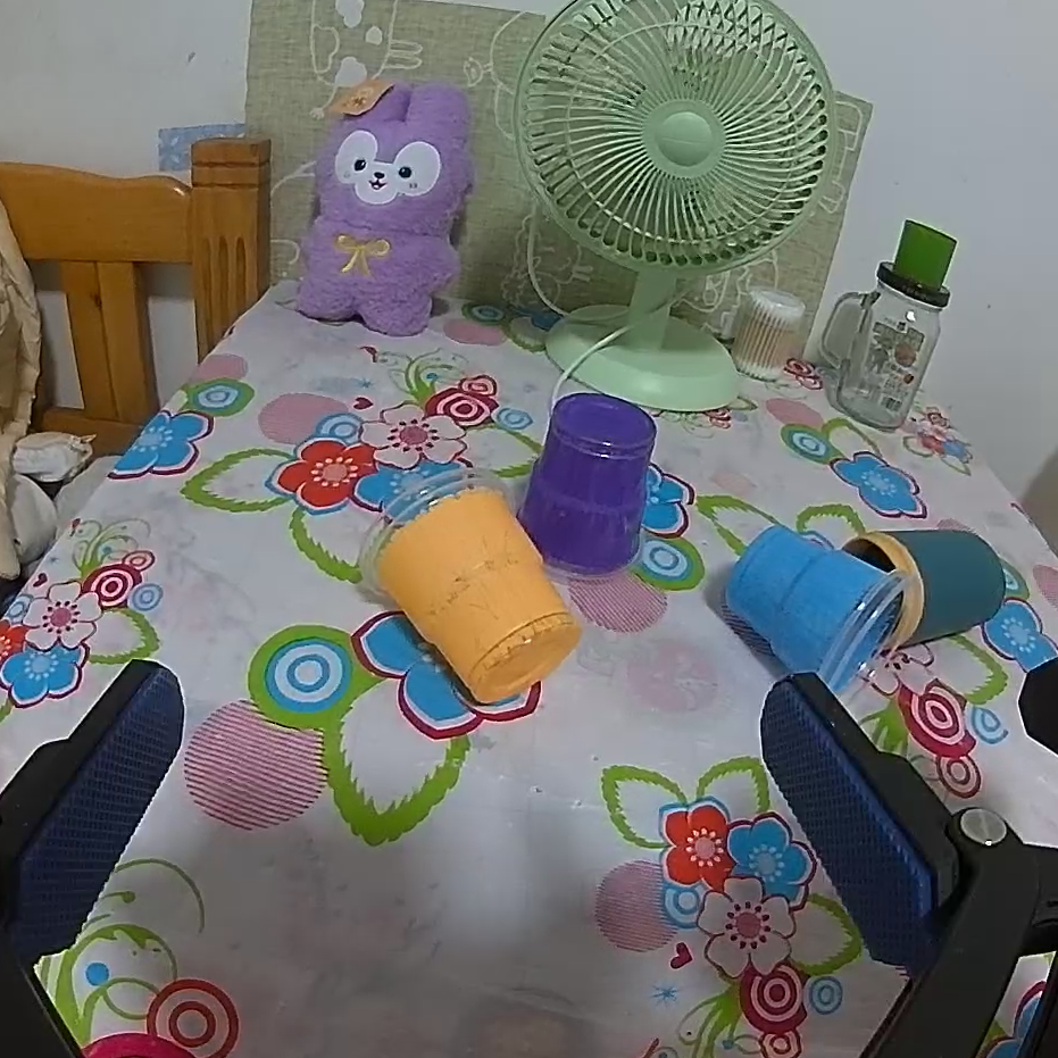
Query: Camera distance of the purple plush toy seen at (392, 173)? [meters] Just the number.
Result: 0.544
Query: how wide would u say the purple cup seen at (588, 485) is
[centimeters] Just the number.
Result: 5.9
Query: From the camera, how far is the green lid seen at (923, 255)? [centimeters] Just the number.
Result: 49.3
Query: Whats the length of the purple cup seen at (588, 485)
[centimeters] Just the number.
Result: 9.2
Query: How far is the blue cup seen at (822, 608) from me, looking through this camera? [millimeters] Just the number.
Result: 281
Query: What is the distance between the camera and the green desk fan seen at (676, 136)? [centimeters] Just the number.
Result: 38.7
